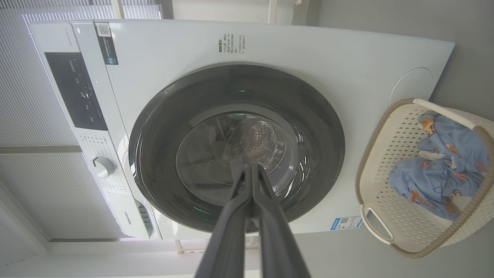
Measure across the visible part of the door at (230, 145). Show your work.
Real size: about 42.3 cm
Endpoints: (131, 159), (343, 131)
Size in the image = sqrt((343 - 131)^2 + (159 - 131)^2) = 214 px
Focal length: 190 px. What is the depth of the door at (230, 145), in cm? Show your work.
Depth = focal length * real size / size in the image = 190 * 42.3 / 214 = 37.6 cm
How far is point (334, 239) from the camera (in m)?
0.822
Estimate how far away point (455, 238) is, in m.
0.293
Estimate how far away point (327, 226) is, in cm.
60.1
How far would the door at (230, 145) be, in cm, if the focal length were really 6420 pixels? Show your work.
Depth = focal length * real size / size in the image = 6420 * 42.3 / 214 = 1269.0 cm
